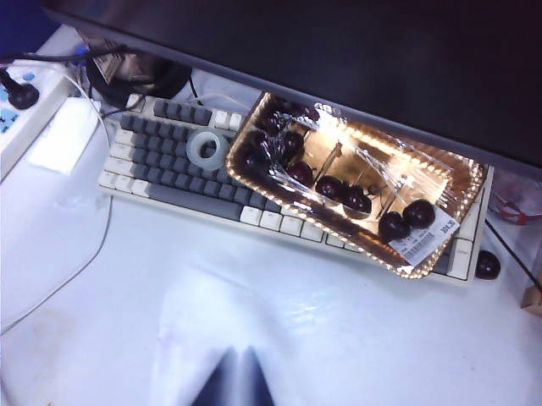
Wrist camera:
Prompt: How long would a straight line from the spot at (180, 139) to the spot at (13, 90) be (millimeters)? Leave out the unit.
Response: 254

Prompt: How long would a straight line from the spot at (204, 375) to the spot at (13, 167) be (millimeters)? Leave out the unit.
Response: 396

Prompt: How long would a straight line from the spot at (371, 136) to the spot at (105, 194) be (millimeters)? Leave out the unit.
Response: 342

Prompt: Depth of the spot at (204, 375) from the viewer (millimeters)? Leave out the unit.
Response: 399

Prompt: What distance separates the spot at (180, 139) from the camera (millimeters)? Leave out the unit.
Response: 470

Prompt: What's the range from the camera to the spot at (13, 167) (millimeters)? Leave out the unit.
Response: 540

Prompt: Who is nearer to the camera, the spot at (420, 38) or the spot at (371, 136)?
Response: spot at (420, 38)

Prompt: Where along the depth axis is the spot at (105, 194), counting from the camera (millimeters)? Leave out the unit.
Response: 503

